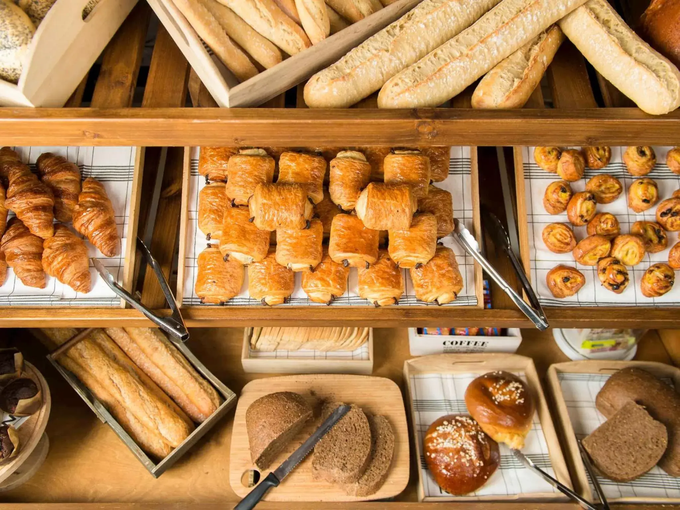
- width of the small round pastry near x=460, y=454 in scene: 0.116 m
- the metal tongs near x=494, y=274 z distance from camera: 0.999 m
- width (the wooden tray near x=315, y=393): 0.315 m
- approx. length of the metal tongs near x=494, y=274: 0.210 m
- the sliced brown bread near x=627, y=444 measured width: 0.133 m
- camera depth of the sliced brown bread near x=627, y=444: 1.152 m
